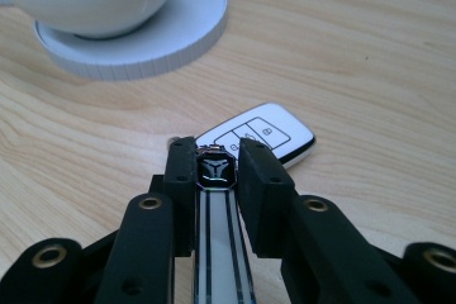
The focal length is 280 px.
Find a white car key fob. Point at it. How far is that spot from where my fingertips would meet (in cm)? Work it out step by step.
Where the fingertips would meet: at (216, 167), depth ≈ 11.2 cm
White car key fob: at (266, 123), depth ≈ 15.9 cm
Forward = object depth - fingertip depth = 15.9 - 11.2 = 4.7 cm
Right of the fingertips ≈ 3.3 cm
Down from the fingertips ≈ -2.3 cm
Straight-line distance = sqrt(forward^2 + right^2 + down^2) = sqrt(4.7^2 + 3.3^2 + (-2.3)^2) = 6.2 cm
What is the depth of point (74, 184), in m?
0.162
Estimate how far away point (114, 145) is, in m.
0.175
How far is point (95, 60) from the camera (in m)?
0.201
